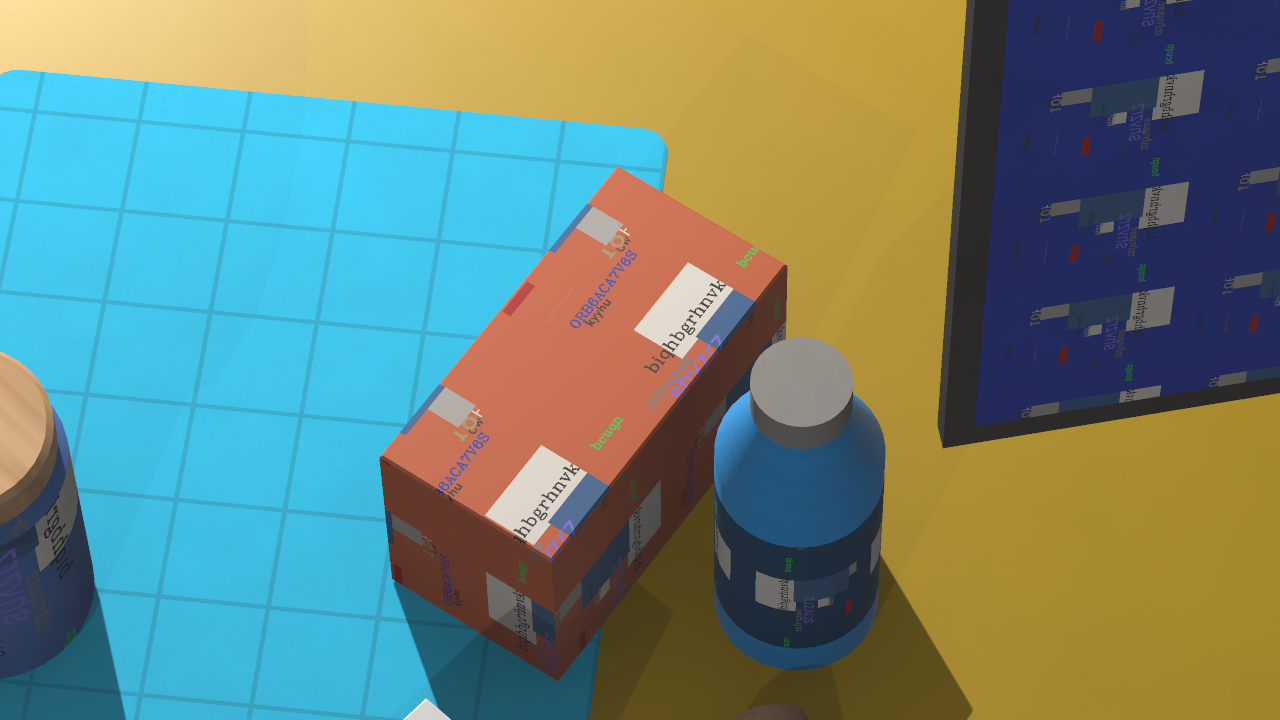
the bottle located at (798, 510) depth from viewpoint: 1.66 m
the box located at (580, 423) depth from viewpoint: 1.69 m
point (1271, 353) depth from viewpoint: 1.65 m
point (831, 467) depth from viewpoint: 1.65 m
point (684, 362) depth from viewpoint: 1.70 m
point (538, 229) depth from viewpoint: 1.82 m
